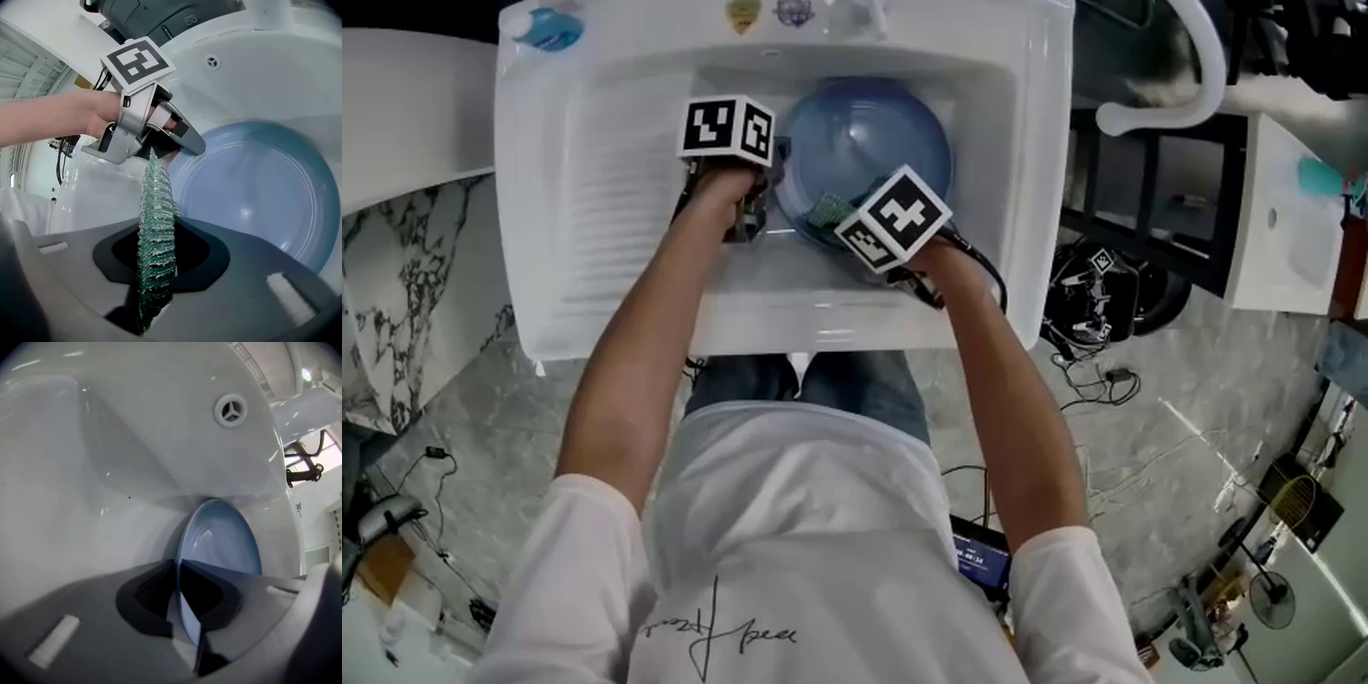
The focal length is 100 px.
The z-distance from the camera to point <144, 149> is 16.2 cm.
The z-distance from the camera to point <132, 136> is 10.6 cm.
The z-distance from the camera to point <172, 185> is 17.0 cm.
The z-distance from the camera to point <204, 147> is 15.8 cm.
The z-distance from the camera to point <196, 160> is 16.9 cm.
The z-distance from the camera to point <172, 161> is 17.0 cm.
